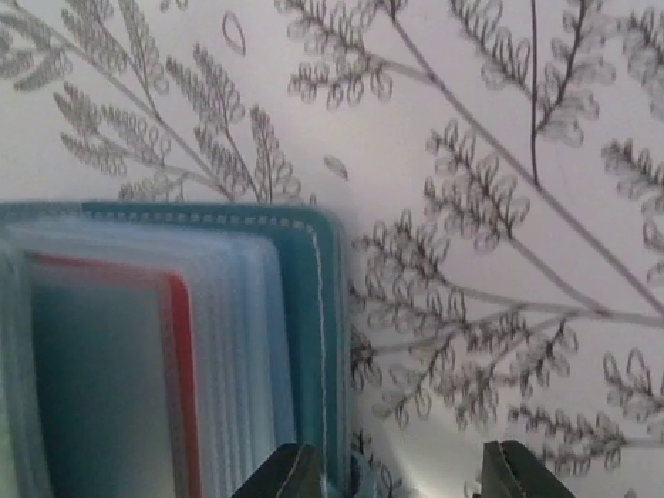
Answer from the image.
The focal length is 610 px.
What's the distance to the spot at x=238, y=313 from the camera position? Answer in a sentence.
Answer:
Judging by eye, the spot at x=238, y=313 is 10.3 cm from the camera.
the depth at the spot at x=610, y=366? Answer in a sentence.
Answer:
Judging by eye, the spot at x=610, y=366 is 8.3 cm from the camera.
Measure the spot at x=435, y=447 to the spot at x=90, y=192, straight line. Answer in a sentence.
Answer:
The distance separating the spot at x=435, y=447 and the spot at x=90, y=192 is roughly 8.4 cm.
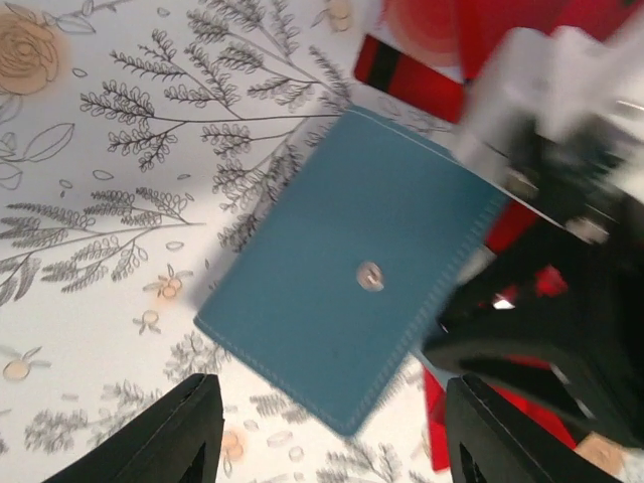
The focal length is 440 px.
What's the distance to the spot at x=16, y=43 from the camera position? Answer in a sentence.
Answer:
Judging by eye, the spot at x=16, y=43 is 15.1 cm from the camera.
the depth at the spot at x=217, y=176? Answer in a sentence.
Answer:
Judging by eye, the spot at x=217, y=176 is 17.4 cm from the camera.
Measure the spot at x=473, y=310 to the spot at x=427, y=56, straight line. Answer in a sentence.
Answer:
The distance separating the spot at x=473, y=310 and the spot at x=427, y=56 is roughly 11.0 cm.
